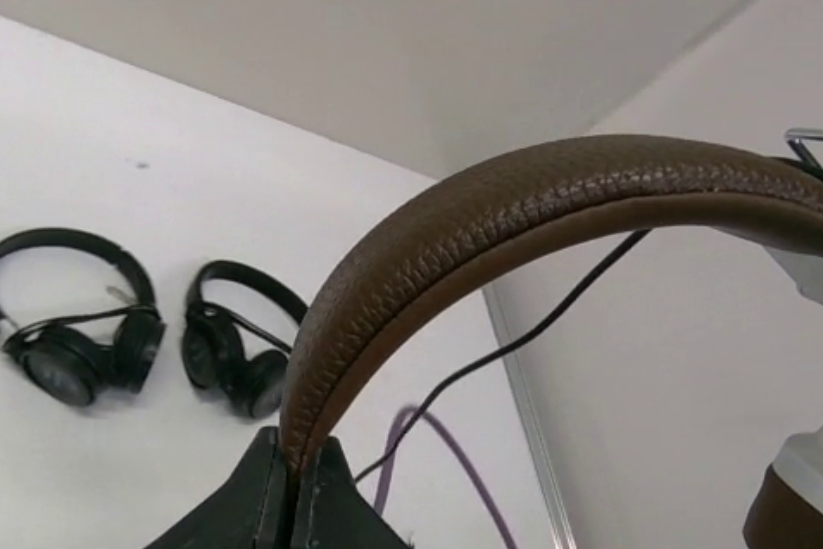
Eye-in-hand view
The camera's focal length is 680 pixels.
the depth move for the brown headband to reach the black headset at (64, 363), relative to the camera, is farther
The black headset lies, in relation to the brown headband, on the left side of it in the image.
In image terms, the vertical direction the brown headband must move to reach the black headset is down.
